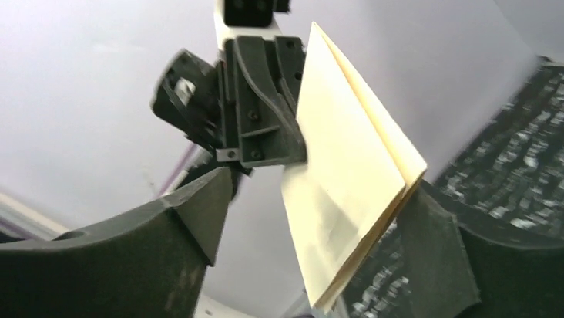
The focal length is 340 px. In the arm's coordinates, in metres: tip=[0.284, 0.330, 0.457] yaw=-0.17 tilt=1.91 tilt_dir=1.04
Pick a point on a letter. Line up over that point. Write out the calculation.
Letter: pixel (347, 180)
Where the gripper would land: (329, 193)
Gap right in the image ≈ 0.014 m
Gap up in the image ≈ -0.010 m, ignoring height (the point only appears above the landing spot because of the viewpoint)
Image right, in the arm's axes = (cos(yaw), sin(yaw)) = (cos(-0.17), sin(-0.17)) = (0.986, -0.169)
Image up, in the arm's axes = (-sin(yaw), cos(yaw)) = (0.169, 0.986)
Move = gap right × image right + gap up × image up = 0.014 × (0.986, -0.169) + (-0.010) × (0.169, 0.986) = (0.012, -0.012) m
New position = tip + move = (0.284, 0.330) + (0.012, -0.012) = (0.296, 0.318) m
Distance to move = √(0.012² + (-0.012)²) = 0.017 m
Lined up before the move (within 0.02 m)? 0.017 < 0.02, so yes
